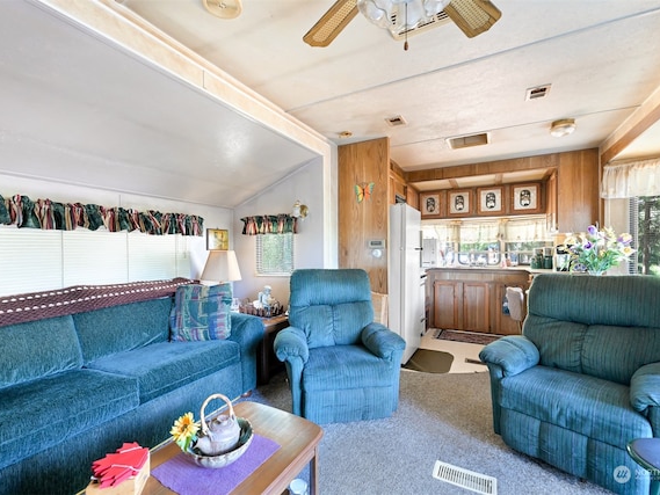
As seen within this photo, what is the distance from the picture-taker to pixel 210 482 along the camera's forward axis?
1.07m

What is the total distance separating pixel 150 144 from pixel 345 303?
2105 millimetres

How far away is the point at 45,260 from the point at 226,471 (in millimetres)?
2456

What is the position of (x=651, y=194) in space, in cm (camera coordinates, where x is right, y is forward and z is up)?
(337, 324, 56)

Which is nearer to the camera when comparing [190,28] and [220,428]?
[220,428]

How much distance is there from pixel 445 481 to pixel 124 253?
3.24 meters

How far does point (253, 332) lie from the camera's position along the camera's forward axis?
260 centimetres

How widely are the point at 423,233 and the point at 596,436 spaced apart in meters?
4.43

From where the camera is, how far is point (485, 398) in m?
2.51

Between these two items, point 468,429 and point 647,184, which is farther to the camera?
point 647,184

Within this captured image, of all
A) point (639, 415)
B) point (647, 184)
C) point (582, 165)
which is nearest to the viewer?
point (639, 415)

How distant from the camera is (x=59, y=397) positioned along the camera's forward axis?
150cm

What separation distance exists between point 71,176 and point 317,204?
2.26m

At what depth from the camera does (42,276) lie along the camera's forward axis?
245 cm

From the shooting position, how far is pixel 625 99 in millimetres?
2642

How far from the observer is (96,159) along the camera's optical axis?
246cm

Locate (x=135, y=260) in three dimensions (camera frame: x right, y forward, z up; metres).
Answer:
(-2.00, 3.14, -0.13)

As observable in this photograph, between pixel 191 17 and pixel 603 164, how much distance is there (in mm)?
4507

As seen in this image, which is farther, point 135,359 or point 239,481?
point 135,359

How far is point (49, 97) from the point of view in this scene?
6.04ft

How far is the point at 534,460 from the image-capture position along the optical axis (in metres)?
1.77

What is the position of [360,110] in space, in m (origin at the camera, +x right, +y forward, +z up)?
(0.28, 2.85, 1.27)

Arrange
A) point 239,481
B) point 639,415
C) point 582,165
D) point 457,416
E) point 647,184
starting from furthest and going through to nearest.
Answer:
point 582,165
point 647,184
point 457,416
point 639,415
point 239,481
